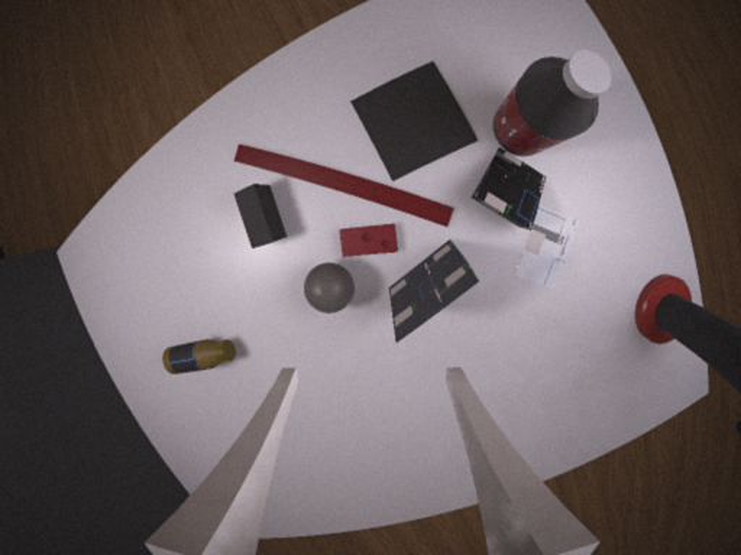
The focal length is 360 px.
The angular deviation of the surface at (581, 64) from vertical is 89°.
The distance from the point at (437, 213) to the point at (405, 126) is 10cm.
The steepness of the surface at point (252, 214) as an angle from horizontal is 0°.
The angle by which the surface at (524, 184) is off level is 38°.
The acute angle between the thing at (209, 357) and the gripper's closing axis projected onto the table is 16°.
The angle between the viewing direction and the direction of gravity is 15°.
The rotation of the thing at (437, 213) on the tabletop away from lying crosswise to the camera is 18°.
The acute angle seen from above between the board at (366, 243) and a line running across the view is 6°.
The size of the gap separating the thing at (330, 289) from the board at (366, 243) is 1cm.
